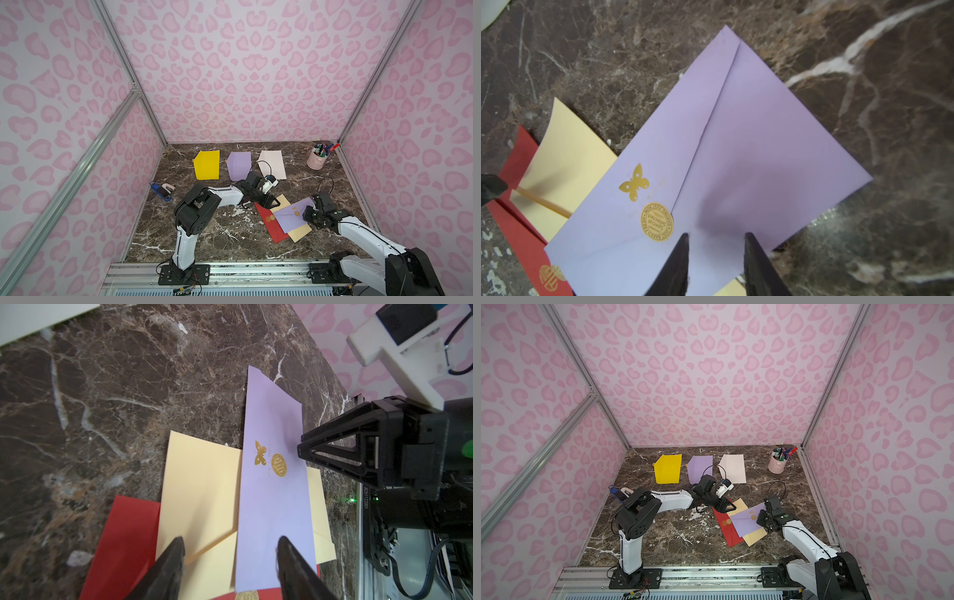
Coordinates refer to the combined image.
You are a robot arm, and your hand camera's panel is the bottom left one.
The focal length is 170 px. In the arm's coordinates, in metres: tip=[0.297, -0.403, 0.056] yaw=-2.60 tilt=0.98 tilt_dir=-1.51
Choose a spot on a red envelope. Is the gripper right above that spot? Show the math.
Red envelope: at (128, 535)
Spot straight below the gripper: (202, 538)
Gap right in the picture ≈ -0.049 m
Gap up in the picture ≈ 0.005 m
Picture right, in the arm's axes = (cos(yaw), sin(yaw)) = (cos(-2.60), sin(-2.60)) = (-0.857, -0.516)
Picture up, in the arm's axes = (-sin(yaw), cos(yaw)) = (0.516, -0.857)
Move = gap right × picture right + gap up × picture up = -0.049 × (-0.857, -0.516) + 0.005 × (0.516, -0.857) = (0.045, 0.021) m
New position = tip + move = (0.297, -0.403) + (0.045, 0.021) = (0.342, -0.382) m
Length of the move = √(0.045² + 0.021²) = 0.050 m
Lined up (within 0.02 m)? 0.050 ≥ 0.02, so no
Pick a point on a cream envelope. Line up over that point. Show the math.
Cream envelope: at (202, 478)
Spot straight below the gripper: (202, 538)
Gap right in the picture ≈ -0.002 m
Gap up in the picture ≈ 0.043 m
Picture right, in the arm's axes = (cos(yaw), sin(yaw)) = (cos(-2.60), sin(-2.60)) = (-0.857, -0.516)
Picture up, in the arm's axes = (-sin(yaw), cos(yaw)) = (0.516, -0.857)
Move = gap right × picture right + gap up × picture up = -0.002 × (-0.857, -0.516) + 0.043 × (0.516, -0.857) = (0.024, -0.036) m
New position = tip + move = (0.297, -0.403) + (0.024, -0.036) = (0.321, -0.439) m
Length of the move = √(0.024² + (-0.036)²) = 0.043 m
Lined up before the move (within 0.02 m)? 0.043 ≥ 0.02, so no
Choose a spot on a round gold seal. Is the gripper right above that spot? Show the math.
Round gold seal: at (278, 465)
Spot straight below the gripper: (202, 538)
Gap right in the picture ≈ 0.094 m
Gap up in the picture ≈ 0.069 m
Picture right, in the arm's axes = (cos(yaw), sin(yaw)) = (cos(-2.60), sin(-2.60)) = (-0.857, -0.516)
Picture up, in the arm's axes = (-sin(yaw), cos(yaw)) = (0.516, -0.857)
Move = gap right × picture right + gap up × picture up = 0.094 × (-0.857, -0.516) + 0.069 × (0.516, -0.857) = (-0.045, -0.108) m
New position = tip + move = (0.297, -0.403) + (-0.045, -0.108) = (0.252, -0.511) m
Length of the move = √((-0.045)² + (-0.108)²) = 0.117 m
Lined up (within 0.02 m)? 0.117 ≥ 0.02, so no
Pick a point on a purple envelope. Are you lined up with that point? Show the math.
Purple envelope: at (273, 504)
Spot straight below the gripper: (202, 538)
Gap right in the picture ≈ 0.080 m
Gap up in the picture ≈ 0.026 m
Picture right, in the arm's axes = (cos(yaw), sin(yaw)) = (cos(-2.60), sin(-2.60)) = (-0.857, -0.516)
Picture up, in the arm's axes = (-sin(yaw), cos(yaw)) = (0.516, -0.857)
Move = gap right × picture right + gap up × picture up = 0.080 × (-0.857, -0.516) + 0.026 × (0.516, -0.857) = (-0.055, -0.064) m
New position = tip + move = (0.297, -0.403) + (-0.055, -0.064) = (0.242, -0.467) m
Length of the move = √((-0.055)² + (-0.064)²) = 0.084 m
Lined up (within 0.02 m)? 0.084 ≥ 0.02, so no
